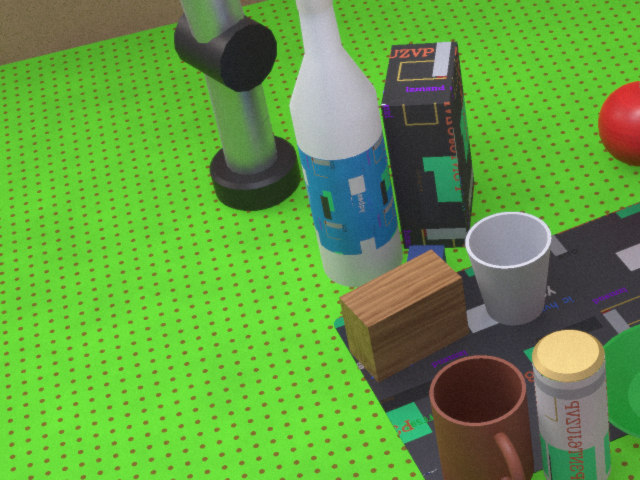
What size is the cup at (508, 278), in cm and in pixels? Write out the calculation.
Actual size ≈ 9.8 cm
Edges: (508, 212), (508, 324)
Apparent size = 324 − 212 = 112 px
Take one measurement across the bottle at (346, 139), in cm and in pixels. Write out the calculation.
Actual size ≈ 7.4 cm
Edges: (298, 148), (382, 134)
Apparent size = √((382 − 298)² + (148 − 134)²) = 85 px
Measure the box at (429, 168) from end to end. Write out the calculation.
Actual size ≈ 18.7 cm
Edges: (415, 44), (439, 244)
Apparent size = √((439 − 415)² + (244 − 44)²) = 201 px
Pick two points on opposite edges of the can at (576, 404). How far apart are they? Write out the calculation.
Actual size ≈ 5.2 cm
Edges: (537, 407), (607, 403)
Apparent size = √((607 − 537)² + (407 − 403)²) = 70 px
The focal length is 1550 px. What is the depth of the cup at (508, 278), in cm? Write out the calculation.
Distance from the camera = focal length × actual size ÷ apparent size = 1550 × 9.8 ÷ 112 = 135.6 cm
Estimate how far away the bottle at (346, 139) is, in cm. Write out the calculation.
Distance from the camera = focal length × actual size ÷ apparent size = 1550 × 7.4 ÷ 85 = 134.9 cm
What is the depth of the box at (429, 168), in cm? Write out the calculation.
Distance from the camera = focal length × actual size ÷ apparent size = 1550 × 18.7 ÷ 201 = 144.2 cm
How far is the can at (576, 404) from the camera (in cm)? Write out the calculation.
Distance from the camera = focal length × actual size ÷ apparent size = 1550 × 5.2 ÷ 70 = 115.1 cm
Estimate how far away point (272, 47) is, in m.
1.452
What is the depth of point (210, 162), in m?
1.562
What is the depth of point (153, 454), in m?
1.315
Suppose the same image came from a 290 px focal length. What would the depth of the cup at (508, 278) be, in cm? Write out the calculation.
Distance from the camera = focal length × actual size ÷ apparent size = 290 × 9.8 ÷ 112 = 25.4 cm
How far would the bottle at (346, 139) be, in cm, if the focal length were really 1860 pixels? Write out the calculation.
Distance from the camera = focal length × actual size ÷ apparent size = 1860 × 7.4 ÷ 85 = 161.9 cm
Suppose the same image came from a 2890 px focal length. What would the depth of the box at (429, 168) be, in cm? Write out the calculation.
Distance from the camera = focal length × actual size ÷ apparent size = 2890 × 18.7 ÷ 201 = 268.9 cm
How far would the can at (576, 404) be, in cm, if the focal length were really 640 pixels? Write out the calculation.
Distance from the camera = focal length × actual size ÷ apparent size = 640 × 5.2 ÷ 70 = 47.5 cm
